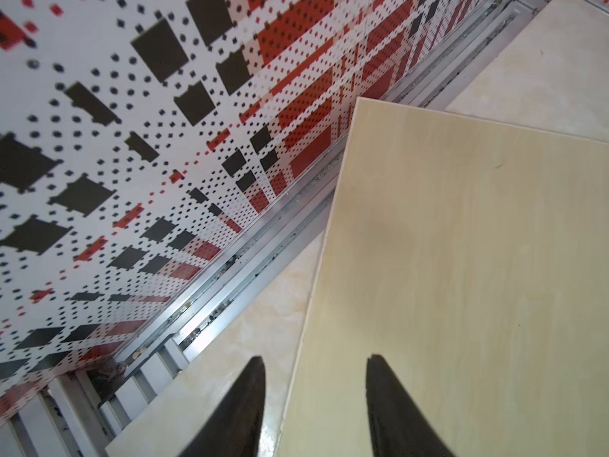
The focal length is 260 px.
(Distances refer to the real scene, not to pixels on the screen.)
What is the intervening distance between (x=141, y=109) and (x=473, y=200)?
287 millimetres

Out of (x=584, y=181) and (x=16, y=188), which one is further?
(x=584, y=181)

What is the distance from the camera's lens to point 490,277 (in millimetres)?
235

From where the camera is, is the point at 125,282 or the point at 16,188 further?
the point at 125,282

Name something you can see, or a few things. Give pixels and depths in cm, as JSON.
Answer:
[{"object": "pale board", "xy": [499, 277], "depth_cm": 23.4}]

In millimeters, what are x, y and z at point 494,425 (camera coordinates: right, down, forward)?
(155, 151, 204)

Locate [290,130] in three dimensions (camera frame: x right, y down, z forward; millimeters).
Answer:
(-13, -90, 252)

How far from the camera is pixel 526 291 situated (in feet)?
0.748

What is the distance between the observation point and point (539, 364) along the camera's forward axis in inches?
8.33

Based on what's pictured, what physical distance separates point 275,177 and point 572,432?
0.337 metres

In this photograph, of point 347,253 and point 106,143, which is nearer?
point 106,143

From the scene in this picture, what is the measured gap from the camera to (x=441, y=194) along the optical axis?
26.3 cm

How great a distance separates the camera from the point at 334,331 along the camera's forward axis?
0.784ft

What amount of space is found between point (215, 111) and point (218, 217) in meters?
0.115

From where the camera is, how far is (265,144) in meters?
0.236

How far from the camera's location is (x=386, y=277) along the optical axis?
247 mm

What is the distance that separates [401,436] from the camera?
0.197 ft

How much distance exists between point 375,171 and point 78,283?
0.271 metres
